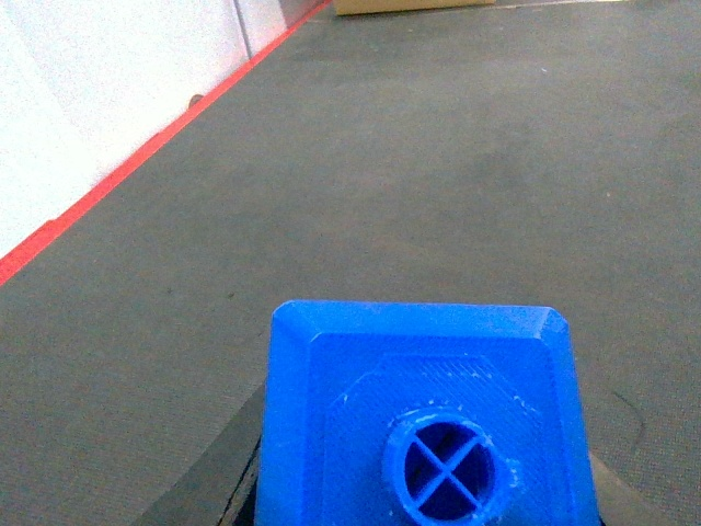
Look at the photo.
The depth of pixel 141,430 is 13.1 in.
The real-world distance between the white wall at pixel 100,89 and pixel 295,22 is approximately 33.2 in.
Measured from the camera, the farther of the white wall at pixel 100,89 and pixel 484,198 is the white wall at pixel 100,89.
